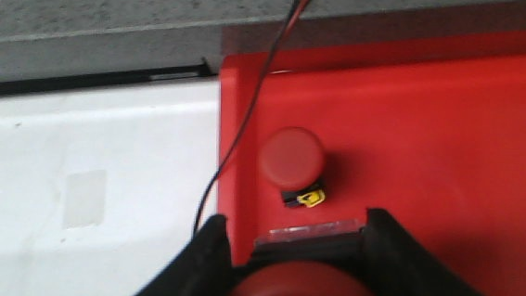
What width must the gripper clear to close on the red button located at (291, 156)?
Roughly 3.7 cm.
What is the true 3D distance from the red tray located at (460, 134) to the red button located at (291, 156)?
I'd say 14.1 cm.
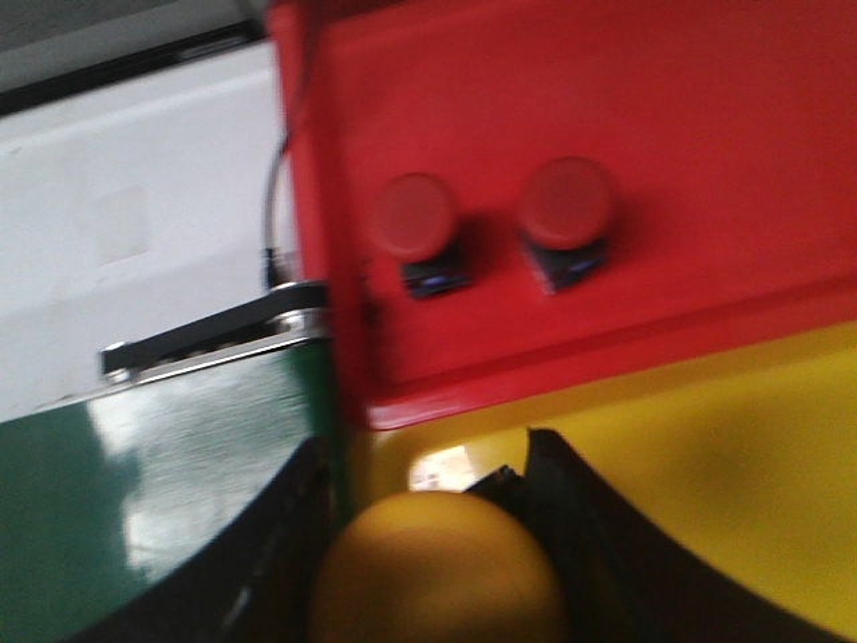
What is the true 3D distance from the yellow tray located at (730, 448) to the red button located at (569, 200)?
I'd say 14.2 cm.
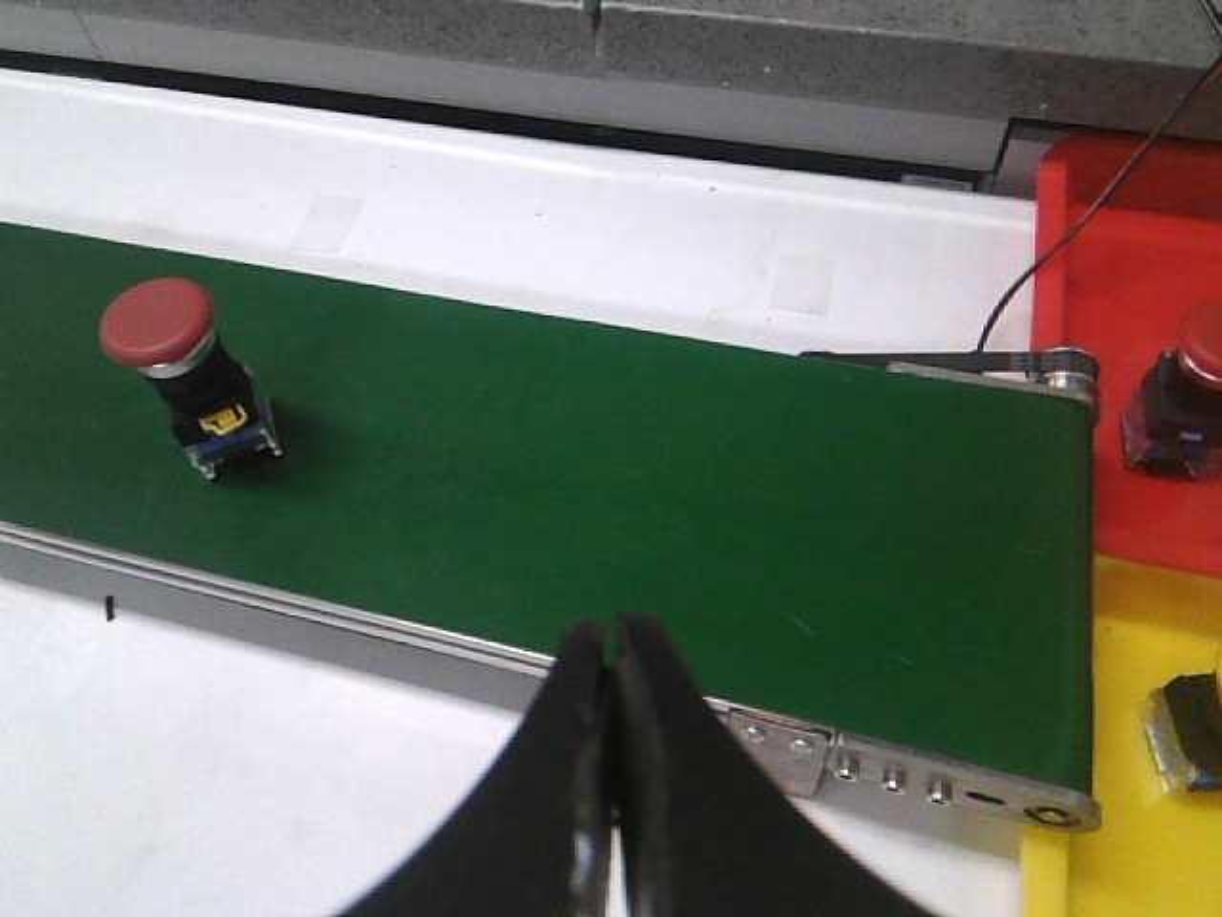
What is the true 3D distance from the red button located at (159, 319) to the red tray located at (1114, 297)?
I'd say 42.9 cm.
